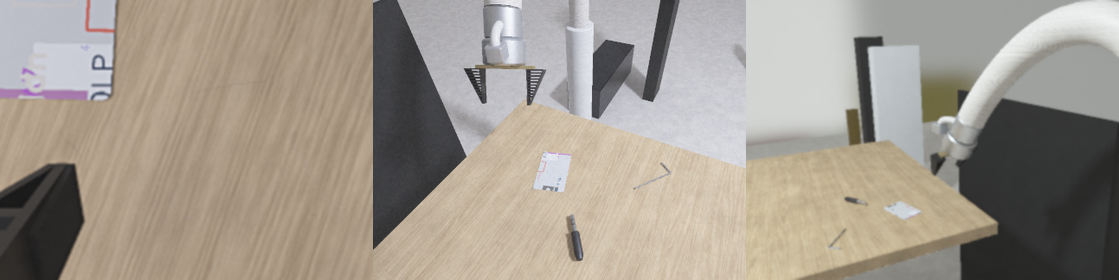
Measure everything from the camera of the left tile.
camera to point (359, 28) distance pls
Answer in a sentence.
I'd estimate 17.8 cm.
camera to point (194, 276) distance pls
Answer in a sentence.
I'd estimate 18.7 cm.
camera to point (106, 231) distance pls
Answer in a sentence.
I'd estimate 19.1 cm.
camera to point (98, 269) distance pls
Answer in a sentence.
I'd estimate 19.2 cm.
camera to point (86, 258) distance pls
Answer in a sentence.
I'd estimate 19.2 cm.
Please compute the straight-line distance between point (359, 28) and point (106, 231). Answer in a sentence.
They're about 11.2 cm apart.
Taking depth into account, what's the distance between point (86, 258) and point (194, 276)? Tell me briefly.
Estimated: 3.7 cm.
